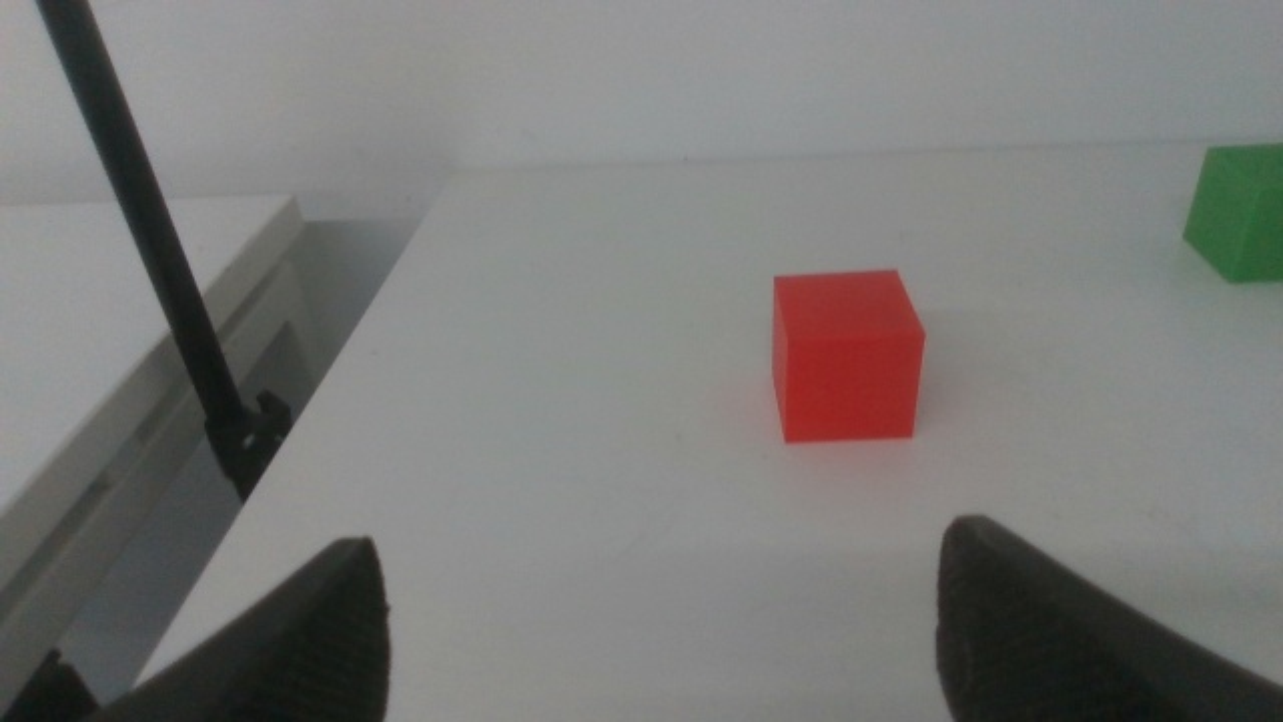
Q1. Which is further off, the red cube at [848, 355] or the green cube at [1239, 207]?
A1. the green cube

Q2. I'd like to know the width of the red cube at [848, 355].
A2. 55 mm

